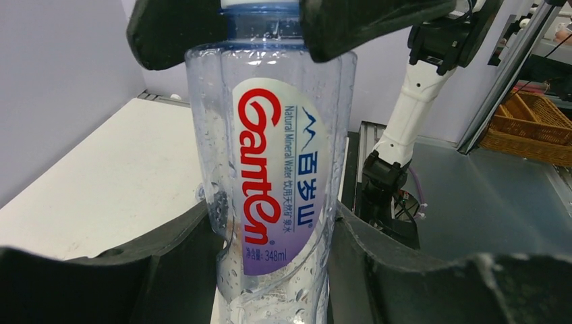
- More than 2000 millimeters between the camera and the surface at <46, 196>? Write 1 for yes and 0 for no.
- 0
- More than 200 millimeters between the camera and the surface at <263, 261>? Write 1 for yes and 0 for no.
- 0
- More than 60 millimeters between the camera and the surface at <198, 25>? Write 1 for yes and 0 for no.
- 1
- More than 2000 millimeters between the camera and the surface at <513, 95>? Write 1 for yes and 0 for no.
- 0
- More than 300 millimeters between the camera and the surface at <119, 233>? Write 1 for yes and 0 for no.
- 1
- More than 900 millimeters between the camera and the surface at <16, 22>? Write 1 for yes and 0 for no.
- 0
